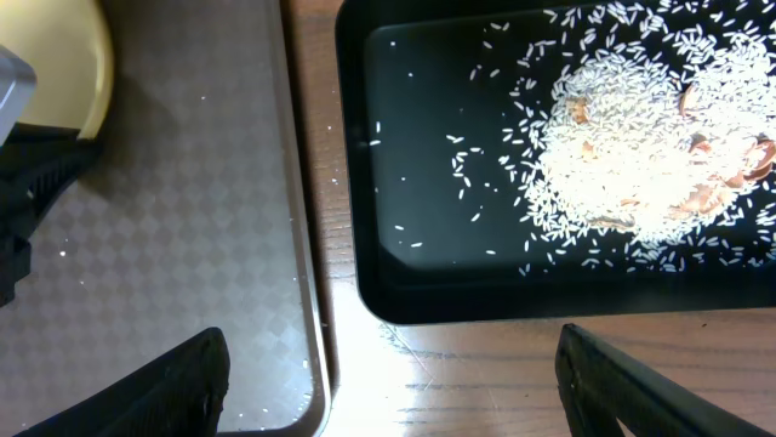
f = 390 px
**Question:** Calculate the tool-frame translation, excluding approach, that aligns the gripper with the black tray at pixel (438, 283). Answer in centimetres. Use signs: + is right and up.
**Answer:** 3.5, -7.7

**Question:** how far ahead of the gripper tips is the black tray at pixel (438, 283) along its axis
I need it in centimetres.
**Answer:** 14.7

